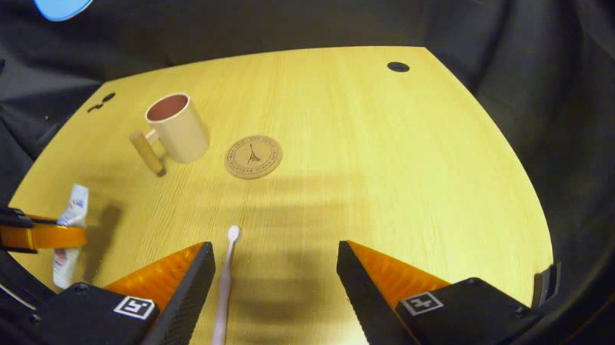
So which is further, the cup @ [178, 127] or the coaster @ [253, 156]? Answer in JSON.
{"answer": "coaster"}
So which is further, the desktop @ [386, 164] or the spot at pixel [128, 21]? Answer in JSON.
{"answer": "spot at pixel [128, 21]"}
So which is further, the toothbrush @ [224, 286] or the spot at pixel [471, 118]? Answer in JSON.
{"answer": "spot at pixel [471, 118]"}
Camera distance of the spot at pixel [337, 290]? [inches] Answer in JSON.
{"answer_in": 9.4}
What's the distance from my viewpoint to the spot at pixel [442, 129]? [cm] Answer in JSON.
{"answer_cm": 37.0}
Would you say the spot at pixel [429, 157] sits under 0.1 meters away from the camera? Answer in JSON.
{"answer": false}
